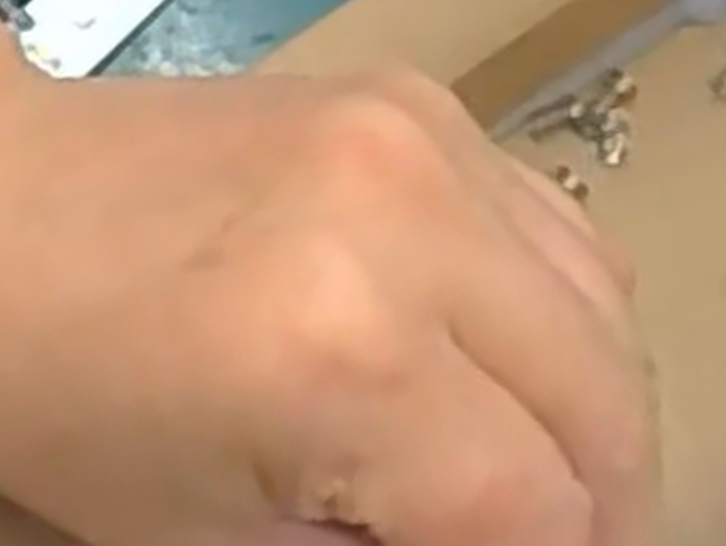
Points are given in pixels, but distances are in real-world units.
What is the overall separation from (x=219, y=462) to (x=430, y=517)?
0.03 m

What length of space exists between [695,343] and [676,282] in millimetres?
12

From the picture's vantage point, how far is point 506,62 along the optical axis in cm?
28.7

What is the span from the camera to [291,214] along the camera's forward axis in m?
0.19

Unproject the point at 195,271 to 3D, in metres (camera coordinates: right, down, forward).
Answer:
(-0.020, 0.000, 0.193)

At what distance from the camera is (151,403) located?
19.4cm

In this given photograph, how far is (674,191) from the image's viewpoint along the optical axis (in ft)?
1.01

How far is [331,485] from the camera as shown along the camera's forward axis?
19.4 centimetres

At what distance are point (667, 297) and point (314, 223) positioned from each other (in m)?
0.12

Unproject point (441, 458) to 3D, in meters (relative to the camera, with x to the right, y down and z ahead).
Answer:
(0.009, 0.022, 0.195)

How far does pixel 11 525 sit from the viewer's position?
284 mm

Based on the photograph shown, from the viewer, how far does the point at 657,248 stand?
0.996 ft

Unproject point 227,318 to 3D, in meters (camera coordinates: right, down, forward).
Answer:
(-0.016, 0.005, 0.190)

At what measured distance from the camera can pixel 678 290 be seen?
11.85 inches

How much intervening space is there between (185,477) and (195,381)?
0.02 m

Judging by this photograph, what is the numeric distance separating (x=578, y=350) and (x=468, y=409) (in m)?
0.02

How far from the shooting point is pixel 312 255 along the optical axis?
18.9cm
